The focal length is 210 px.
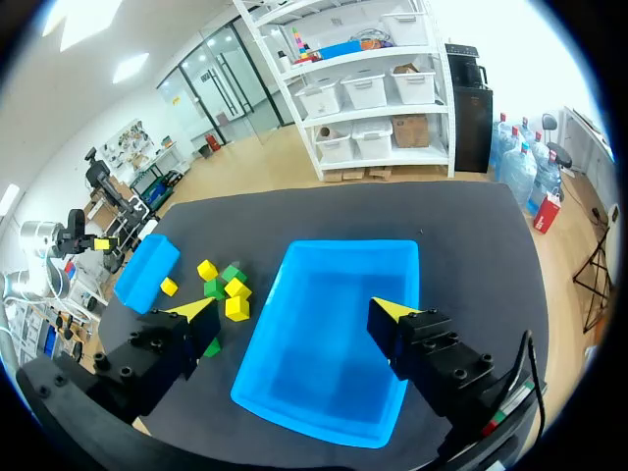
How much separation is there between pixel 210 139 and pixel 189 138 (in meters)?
1.153

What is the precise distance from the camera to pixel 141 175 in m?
3.319

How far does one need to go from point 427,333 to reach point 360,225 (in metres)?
0.310

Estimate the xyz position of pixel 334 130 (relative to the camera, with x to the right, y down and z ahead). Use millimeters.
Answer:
(230, -702, 1355)

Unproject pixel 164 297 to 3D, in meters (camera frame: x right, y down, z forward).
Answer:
(-0.359, 0.179, 0.434)

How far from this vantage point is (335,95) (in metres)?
1.171

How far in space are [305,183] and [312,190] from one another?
140.1 cm

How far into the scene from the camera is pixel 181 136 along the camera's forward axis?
13.544 ft

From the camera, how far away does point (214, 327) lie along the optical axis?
0.097 metres

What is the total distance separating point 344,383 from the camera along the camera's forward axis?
0.646 ft

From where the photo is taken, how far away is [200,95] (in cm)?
317.0

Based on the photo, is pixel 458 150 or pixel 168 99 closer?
pixel 458 150

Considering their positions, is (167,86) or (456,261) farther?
(167,86)

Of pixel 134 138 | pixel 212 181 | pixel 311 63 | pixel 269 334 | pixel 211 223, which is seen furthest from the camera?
pixel 134 138

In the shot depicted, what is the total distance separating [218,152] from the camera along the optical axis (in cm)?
388.5

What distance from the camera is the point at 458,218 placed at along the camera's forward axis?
0.282m

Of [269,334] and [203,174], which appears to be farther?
[203,174]

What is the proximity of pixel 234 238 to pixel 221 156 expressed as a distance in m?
3.612

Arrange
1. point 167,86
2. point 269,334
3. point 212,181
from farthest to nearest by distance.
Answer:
point 167,86 > point 212,181 > point 269,334

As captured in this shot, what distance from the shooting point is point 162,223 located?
2.554 ft

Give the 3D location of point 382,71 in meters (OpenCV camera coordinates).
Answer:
(0.572, -1.129, 1.077)

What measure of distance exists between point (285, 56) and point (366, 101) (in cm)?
67.5

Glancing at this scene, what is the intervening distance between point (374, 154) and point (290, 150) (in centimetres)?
130.3
